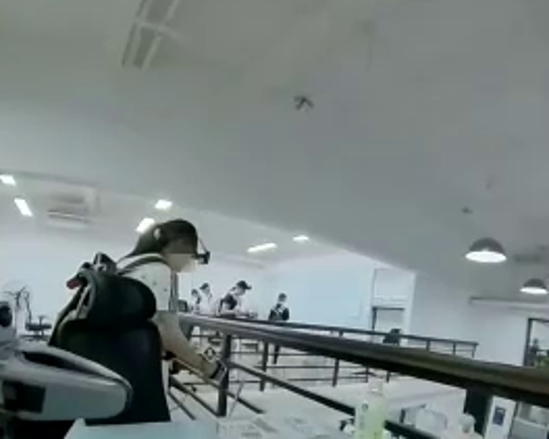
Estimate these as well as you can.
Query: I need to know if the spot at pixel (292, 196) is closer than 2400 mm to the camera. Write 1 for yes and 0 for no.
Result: 0
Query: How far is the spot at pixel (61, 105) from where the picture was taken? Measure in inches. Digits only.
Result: 120.3
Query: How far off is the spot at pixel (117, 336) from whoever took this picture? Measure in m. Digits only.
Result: 0.917
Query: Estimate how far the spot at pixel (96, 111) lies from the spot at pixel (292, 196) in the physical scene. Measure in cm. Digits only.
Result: 246.1
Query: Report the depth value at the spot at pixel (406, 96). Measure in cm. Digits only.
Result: 363.3
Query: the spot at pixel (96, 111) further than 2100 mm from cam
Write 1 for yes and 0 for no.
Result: 1
